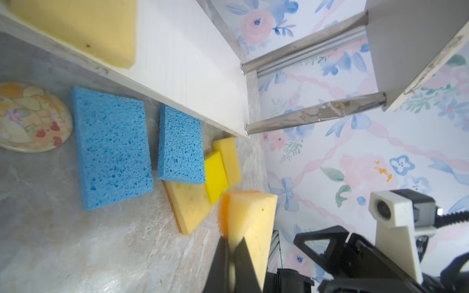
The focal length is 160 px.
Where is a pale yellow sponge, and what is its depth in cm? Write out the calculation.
Position in the image: (191, 205)
Endpoints: (172, 209), (207, 196)
Apparent span = sqrt((207 - 172)^2 + (209 - 196)^2) = 37 px
Real span ≈ 6.8 cm
Depth = focal length * real span / apparent span = 160 * 6.8 / 37 = 29.4 cm
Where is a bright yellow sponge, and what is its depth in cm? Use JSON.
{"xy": [223, 145], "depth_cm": 38.6}
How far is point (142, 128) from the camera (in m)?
0.226
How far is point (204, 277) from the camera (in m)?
0.313
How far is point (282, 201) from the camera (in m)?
0.753
